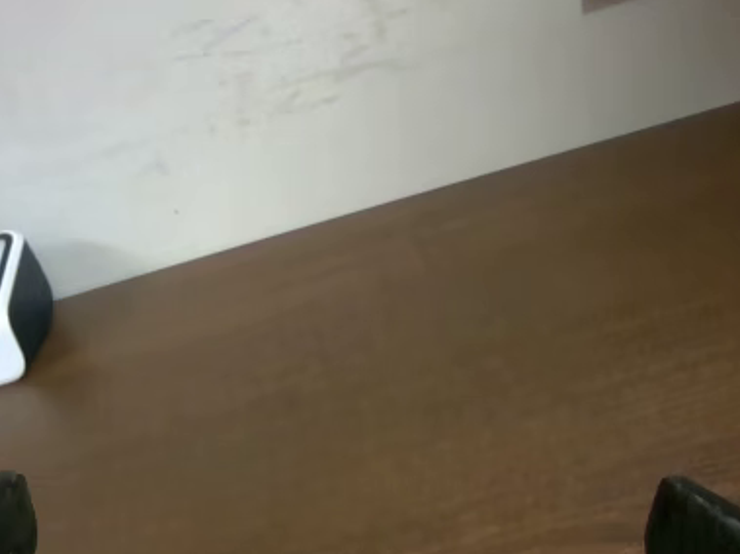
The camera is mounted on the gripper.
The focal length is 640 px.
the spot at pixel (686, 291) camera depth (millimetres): 409
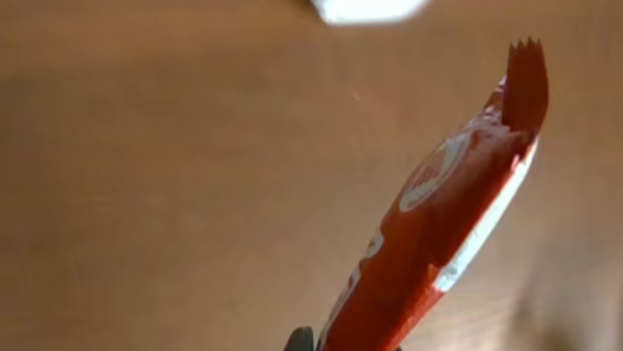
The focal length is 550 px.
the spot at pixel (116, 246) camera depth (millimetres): 384
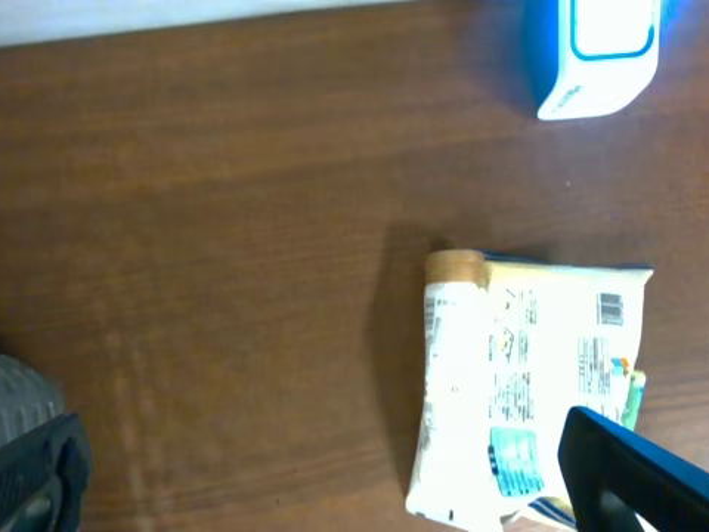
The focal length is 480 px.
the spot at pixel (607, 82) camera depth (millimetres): 415
